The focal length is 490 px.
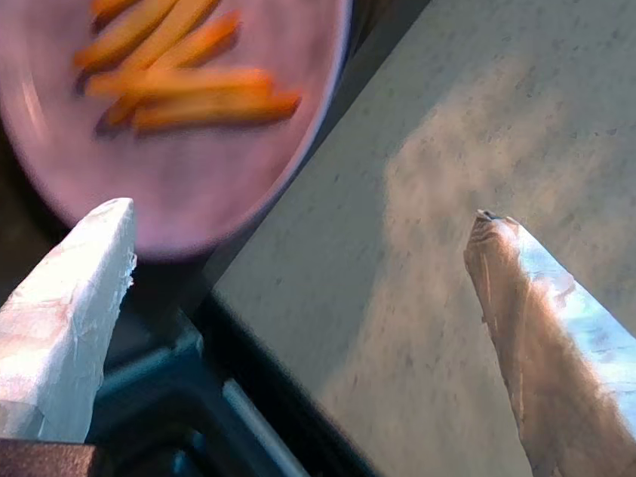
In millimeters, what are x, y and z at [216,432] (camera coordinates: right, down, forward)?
(-60, 115, 280)

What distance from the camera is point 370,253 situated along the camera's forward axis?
255 millimetres

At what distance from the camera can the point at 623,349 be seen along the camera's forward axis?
3.35 inches

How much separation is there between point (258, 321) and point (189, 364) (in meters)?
0.052

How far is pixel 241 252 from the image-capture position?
294mm

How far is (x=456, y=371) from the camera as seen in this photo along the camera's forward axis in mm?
249

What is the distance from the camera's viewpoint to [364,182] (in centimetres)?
25.0

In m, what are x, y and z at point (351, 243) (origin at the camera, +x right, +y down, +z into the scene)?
(0.017, 0.003, 0.259)

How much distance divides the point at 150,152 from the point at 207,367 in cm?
14.3

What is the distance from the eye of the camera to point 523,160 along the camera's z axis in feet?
0.716

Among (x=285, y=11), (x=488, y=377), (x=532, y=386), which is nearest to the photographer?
(x=532, y=386)

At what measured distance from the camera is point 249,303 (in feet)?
0.977

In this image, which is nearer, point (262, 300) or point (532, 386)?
point (532, 386)

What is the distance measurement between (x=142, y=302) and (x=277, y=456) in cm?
12.3

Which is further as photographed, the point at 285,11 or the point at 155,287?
the point at 155,287

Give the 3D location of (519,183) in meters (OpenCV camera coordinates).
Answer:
(0.085, -0.023, 0.221)

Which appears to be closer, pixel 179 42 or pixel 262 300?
pixel 179 42

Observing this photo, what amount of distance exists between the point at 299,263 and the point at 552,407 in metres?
0.193

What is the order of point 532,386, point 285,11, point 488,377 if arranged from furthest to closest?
point 488,377 → point 285,11 → point 532,386

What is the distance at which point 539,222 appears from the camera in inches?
8.70

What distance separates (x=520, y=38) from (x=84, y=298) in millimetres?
199

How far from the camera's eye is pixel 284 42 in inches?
7.50

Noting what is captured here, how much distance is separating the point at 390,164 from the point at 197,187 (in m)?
0.093
